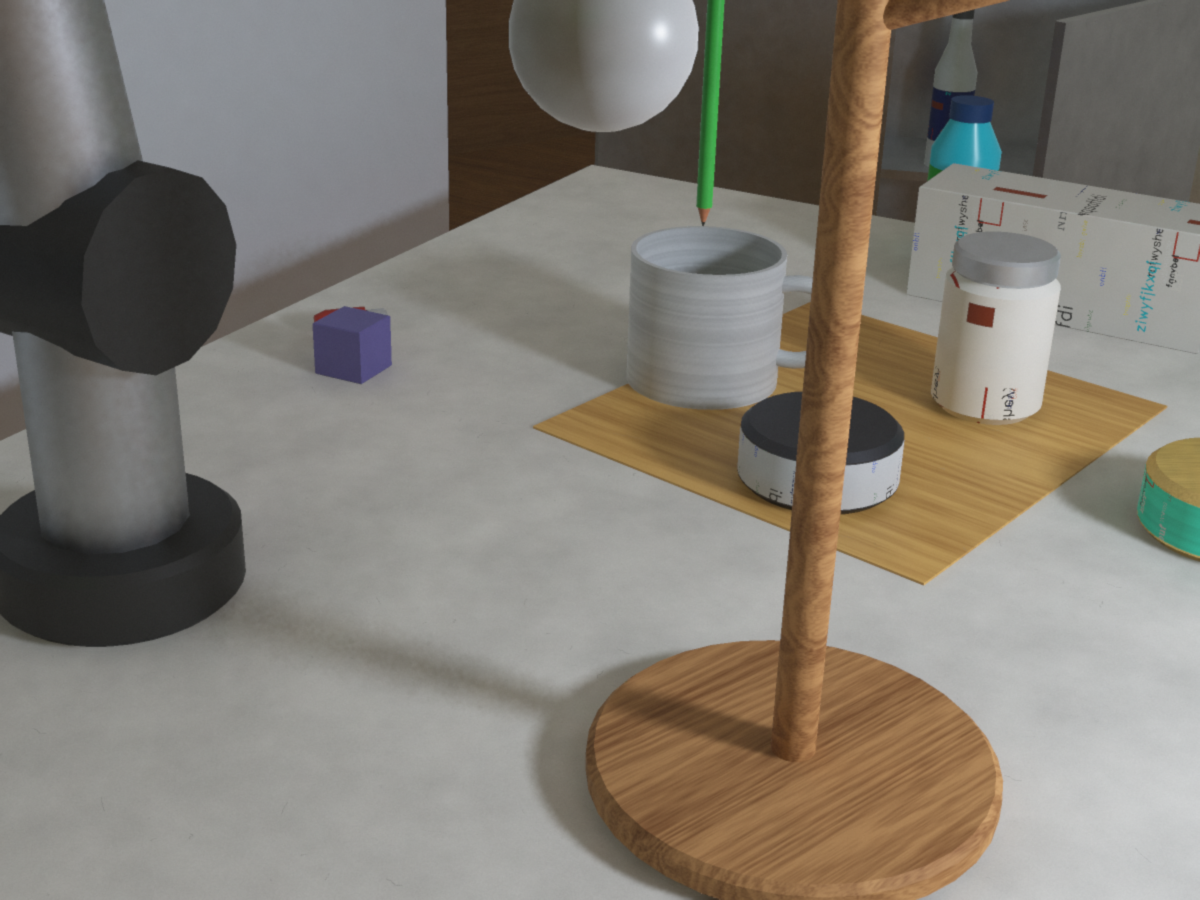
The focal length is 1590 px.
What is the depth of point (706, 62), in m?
0.666
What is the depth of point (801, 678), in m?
0.587
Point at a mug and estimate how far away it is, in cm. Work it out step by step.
Position in the image: (708, 316)
Opposite edges: (629, 315), (781, 320)
Size in pixels = √((781 - 629)² + (320 - 315)²) = 152 px
True size ≈ 8.8 cm
Depth = focal length × true size / size in pixels = 1590 × 8.8 / 152 = 92.1 cm
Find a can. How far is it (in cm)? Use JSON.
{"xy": [779, 445], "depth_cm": 80.3}
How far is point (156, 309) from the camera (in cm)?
64.3
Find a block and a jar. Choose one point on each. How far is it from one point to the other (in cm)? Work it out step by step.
Block: pixel (352, 344), depth ≈ 93.7 cm
Jar: pixel (996, 327), depth ≈ 88.4 cm
Gap in the image plane ≈ 36.6 cm
Depth gap = 93.7 - 88.4 = 5.3 cm
Distance = √(gap in the image plane² + depth gap²) = √(36.6² + 5.3²) = 37.0 cm
